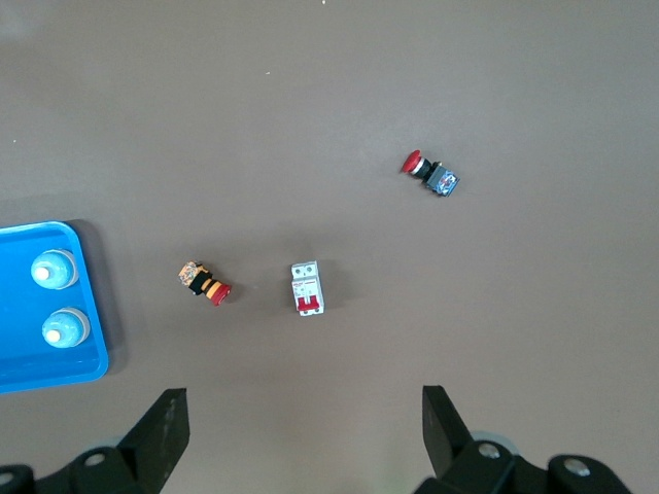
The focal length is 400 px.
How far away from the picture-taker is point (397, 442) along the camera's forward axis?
685 millimetres

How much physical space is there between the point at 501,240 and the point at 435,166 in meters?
0.164

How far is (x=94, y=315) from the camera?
62.2 centimetres

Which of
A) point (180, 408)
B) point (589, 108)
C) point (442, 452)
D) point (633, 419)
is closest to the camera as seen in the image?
point (442, 452)

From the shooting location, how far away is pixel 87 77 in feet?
1.944

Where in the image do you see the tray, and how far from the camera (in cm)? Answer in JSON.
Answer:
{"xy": [46, 309], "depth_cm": 65.2}

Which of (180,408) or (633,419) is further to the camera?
(633,419)

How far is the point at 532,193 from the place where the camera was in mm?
610

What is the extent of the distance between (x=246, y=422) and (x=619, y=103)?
77.8 cm

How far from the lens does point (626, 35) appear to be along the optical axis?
1.869 ft

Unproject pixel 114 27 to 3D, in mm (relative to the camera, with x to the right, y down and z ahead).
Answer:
(-319, -326, 580)

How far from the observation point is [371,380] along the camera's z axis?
667 mm

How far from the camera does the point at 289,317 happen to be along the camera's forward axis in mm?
651

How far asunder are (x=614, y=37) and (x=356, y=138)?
0.396 metres

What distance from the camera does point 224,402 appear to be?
67.8cm

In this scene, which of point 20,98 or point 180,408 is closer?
point 180,408

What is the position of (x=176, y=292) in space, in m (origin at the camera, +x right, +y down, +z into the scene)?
(-0.253, 0.072, 0.647)

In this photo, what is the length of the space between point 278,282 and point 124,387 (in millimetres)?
328
